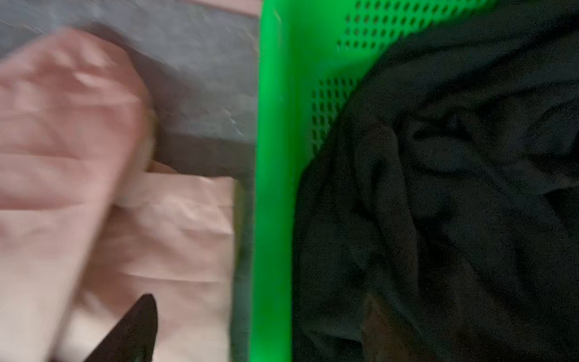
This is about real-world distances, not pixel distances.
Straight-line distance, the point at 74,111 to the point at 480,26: 269 millimetres.
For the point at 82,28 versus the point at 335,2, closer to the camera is the point at 335,2.
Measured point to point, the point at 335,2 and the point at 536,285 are 196 millimetres apart.
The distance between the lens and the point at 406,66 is 215 millimetres.
